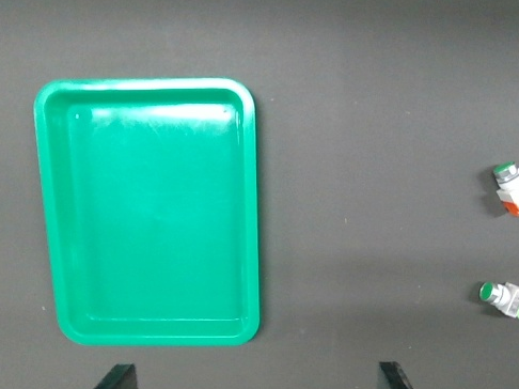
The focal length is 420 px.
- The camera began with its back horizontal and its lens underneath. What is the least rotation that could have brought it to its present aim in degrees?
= 7
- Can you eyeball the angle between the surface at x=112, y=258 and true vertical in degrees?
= 90
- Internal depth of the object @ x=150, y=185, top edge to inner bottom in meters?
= 0.029
